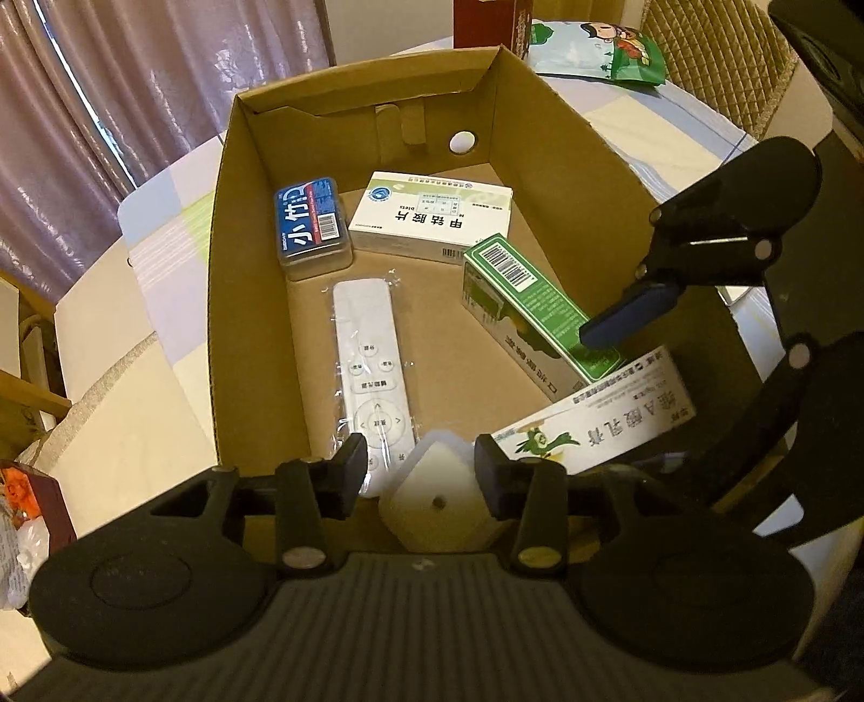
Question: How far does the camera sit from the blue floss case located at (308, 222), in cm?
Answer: Its depth is about 28.8 centimeters.

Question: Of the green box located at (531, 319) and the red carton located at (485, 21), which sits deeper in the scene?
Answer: The red carton is deeper.

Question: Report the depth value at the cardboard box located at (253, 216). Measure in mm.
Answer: 239 millimeters from the camera.

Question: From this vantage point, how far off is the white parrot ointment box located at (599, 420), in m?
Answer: It's 0.183 meters away.

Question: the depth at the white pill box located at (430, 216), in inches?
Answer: Approximately 11.6 inches.

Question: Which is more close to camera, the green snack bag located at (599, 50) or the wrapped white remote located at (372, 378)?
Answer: The wrapped white remote, it seems.

